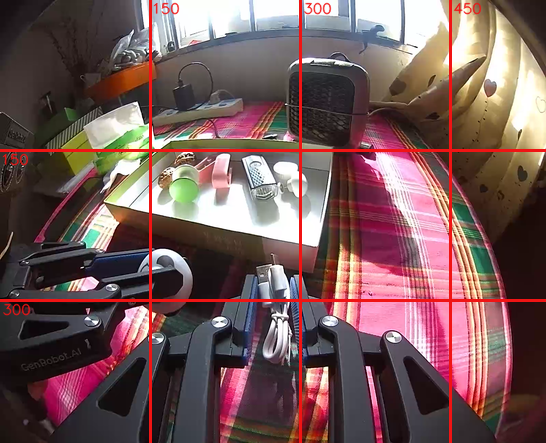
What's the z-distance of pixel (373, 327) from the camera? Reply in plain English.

Measured from the camera, pixel (373, 327) is 12.5 cm away.

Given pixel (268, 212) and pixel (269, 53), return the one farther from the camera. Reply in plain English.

As for pixel (268, 212) and pixel (269, 53), the farther away is pixel (269, 53).

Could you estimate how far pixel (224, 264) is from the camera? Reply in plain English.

Looking through the camera, pixel (224, 264) is about 17.0 cm away.

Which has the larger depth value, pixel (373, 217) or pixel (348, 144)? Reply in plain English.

Depth comparison of pixel (373, 217) and pixel (348, 144): the farther is pixel (348, 144).

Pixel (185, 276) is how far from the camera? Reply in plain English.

The z-distance from the camera to pixel (185, 276) is 12.8 cm.

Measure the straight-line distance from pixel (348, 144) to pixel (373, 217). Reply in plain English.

The 3D distance between pixel (348, 144) and pixel (373, 217) comes to 11.2 cm.

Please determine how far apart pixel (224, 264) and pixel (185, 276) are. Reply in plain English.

The actual distance between pixel (224, 264) and pixel (185, 276) is close to 4.6 cm.

